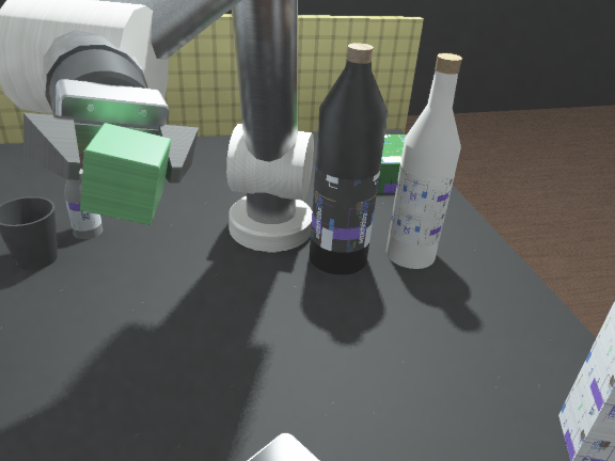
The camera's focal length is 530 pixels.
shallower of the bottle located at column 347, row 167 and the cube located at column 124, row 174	The cube
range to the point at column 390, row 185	98 cm
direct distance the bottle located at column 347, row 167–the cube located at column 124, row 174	40 cm
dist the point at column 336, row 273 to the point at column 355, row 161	18 cm
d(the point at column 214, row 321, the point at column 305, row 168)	25 cm
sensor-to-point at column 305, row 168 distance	77 cm
